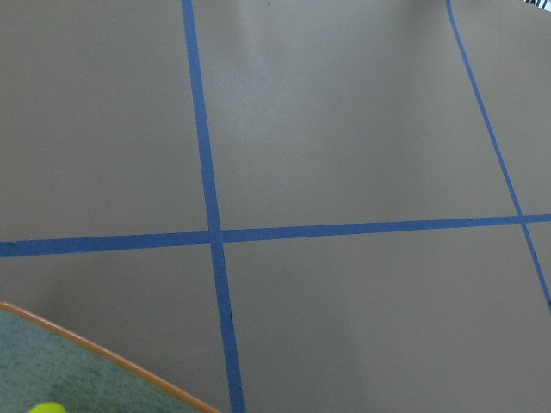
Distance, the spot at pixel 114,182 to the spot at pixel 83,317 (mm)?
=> 96 mm or so.
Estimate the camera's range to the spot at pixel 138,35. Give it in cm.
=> 33.9 cm, roughly.
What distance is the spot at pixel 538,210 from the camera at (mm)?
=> It's roughly 524 mm from the lens.
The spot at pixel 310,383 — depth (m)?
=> Somewhere near 0.313 m.
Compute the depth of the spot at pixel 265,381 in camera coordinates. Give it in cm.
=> 29.7 cm from the camera.
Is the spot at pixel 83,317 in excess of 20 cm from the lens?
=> yes
